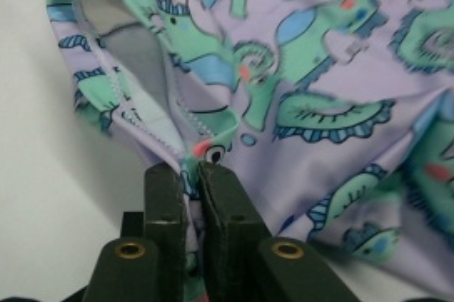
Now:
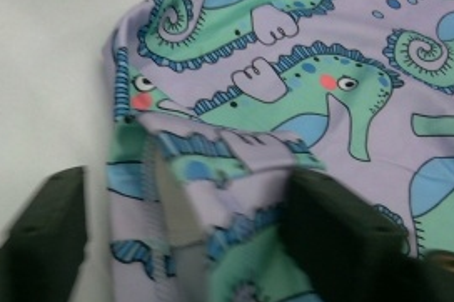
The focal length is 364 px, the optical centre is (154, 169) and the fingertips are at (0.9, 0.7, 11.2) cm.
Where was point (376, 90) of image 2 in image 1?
out of view
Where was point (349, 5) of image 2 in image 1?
out of view
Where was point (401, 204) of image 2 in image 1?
[270, 40]
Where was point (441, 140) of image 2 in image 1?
out of view
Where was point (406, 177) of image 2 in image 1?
[274, 24]
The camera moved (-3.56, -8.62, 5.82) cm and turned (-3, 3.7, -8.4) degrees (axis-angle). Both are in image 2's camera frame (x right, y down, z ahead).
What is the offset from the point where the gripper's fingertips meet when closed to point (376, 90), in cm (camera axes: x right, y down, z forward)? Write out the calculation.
In image 1: out of view, so can't triangulate
Estimated depth ≈ 16.2 cm
Right of the camera = (x − centre x) × depth / focal length = (376 − 154) × 16.2 / 364 = 9.9 cm
Down from the camera = (y − centre y) × depth / focal length = (90 − 169) × 16.2 / 364 = -3.5 cm
From the fingertips = (right, down, depth) − fingertips = (9.9, -3.5, 16.2) − (0.9, 0.7, 11.2) = (9.0, -4.2, 5.0) cm
If I closed now, would that point be between the fingertips? no
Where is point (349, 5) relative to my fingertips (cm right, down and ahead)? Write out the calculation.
In image 1: out of view, so can't triangulate
Estimated depth ≈ 18.9 cm
Right of the camera = (x − centre x) × depth / focal length = (349 − 154) × 18.9 / 364 = 10.1 cm
Down from the camera = (y − centre y) × depth / focal length = (5 − 169) × 18.9 / 364 = -8.5 cm
From the fingertips = (right, down, depth) − fingertips = (10.1, -8.5, 18.9) − (0.9, 0.7, 11.2) = (9.2, -9.2, 7.7) cm
If I closed now, would that point be between the fingertips? no
